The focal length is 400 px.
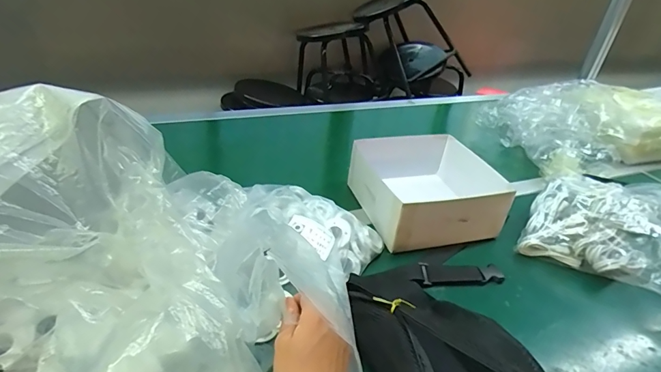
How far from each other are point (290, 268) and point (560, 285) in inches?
17.81

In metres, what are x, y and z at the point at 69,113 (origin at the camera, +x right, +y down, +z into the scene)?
(-0.299, -0.083, 0.447)

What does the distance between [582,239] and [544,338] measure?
19.1cm

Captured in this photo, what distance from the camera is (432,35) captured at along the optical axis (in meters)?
2.117

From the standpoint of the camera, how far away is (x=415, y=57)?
6.350 feet

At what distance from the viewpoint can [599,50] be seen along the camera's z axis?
145.5cm

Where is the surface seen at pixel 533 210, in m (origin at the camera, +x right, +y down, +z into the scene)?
(0.347, 0.041, 0.685)

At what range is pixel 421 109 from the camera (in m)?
1.233

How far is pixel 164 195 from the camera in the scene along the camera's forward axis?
427 mm

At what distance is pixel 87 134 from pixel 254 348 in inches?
12.07

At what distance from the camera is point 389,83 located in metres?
2.063

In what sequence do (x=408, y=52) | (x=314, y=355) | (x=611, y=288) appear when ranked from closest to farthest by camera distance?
(x=314, y=355) → (x=611, y=288) → (x=408, y=52)

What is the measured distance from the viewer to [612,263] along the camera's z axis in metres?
0.600

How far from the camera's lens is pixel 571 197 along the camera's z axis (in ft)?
2.192

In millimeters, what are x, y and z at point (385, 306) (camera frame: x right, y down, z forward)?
(62, 137, 454)

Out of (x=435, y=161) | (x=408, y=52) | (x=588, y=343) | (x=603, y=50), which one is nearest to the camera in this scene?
(x=588, y=343)

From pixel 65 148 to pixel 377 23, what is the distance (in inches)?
62.11

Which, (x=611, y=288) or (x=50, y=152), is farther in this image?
(x=611, y=288)

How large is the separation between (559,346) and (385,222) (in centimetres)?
27.3

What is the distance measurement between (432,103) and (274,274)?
39.20 inches

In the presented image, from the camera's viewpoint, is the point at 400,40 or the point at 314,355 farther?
the point at 400,40

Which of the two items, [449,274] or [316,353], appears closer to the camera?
[316,353]

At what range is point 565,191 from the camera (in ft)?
2.260
